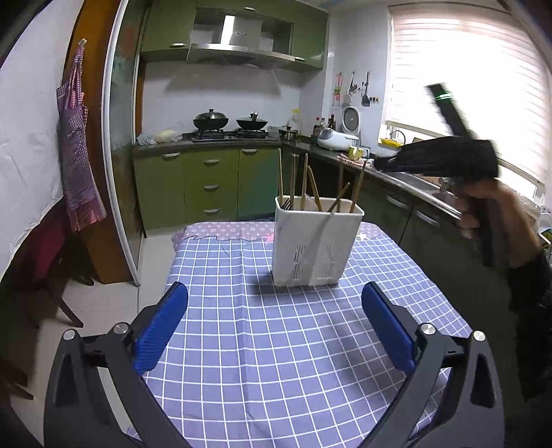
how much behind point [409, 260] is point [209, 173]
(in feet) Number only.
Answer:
3.9
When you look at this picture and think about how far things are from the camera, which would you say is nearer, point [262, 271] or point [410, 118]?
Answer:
point [262, 271]
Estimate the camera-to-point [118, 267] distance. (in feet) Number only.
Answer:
3.7
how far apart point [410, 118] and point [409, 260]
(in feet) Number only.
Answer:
4.6
